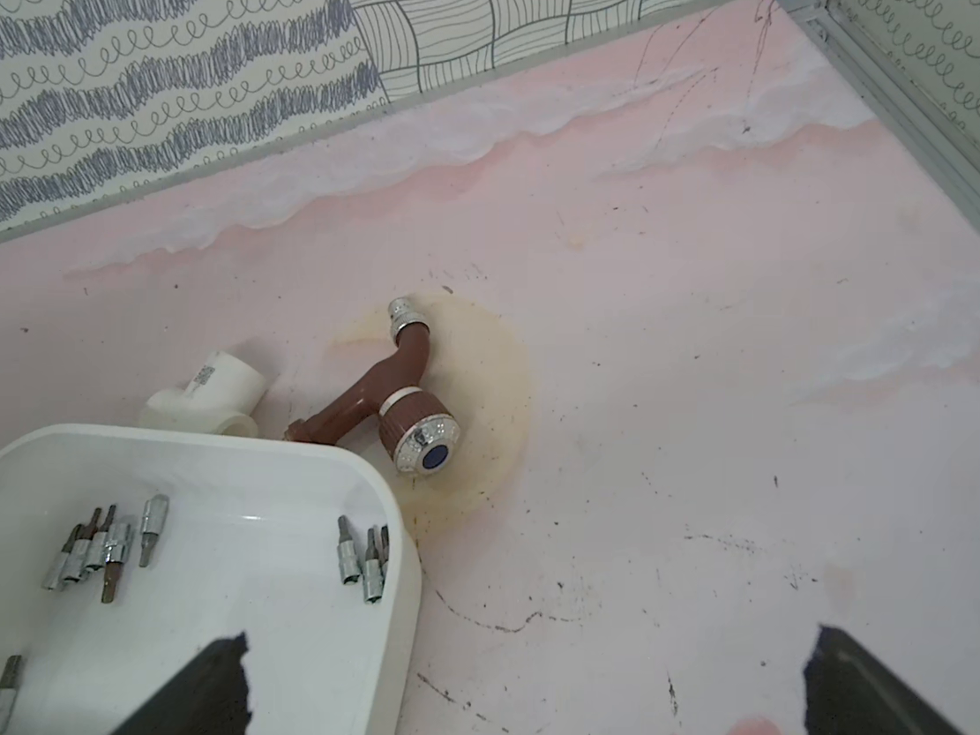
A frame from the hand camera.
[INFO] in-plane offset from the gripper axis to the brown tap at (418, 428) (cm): left 5.3 / down 9.0
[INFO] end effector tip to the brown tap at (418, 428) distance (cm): 21.2
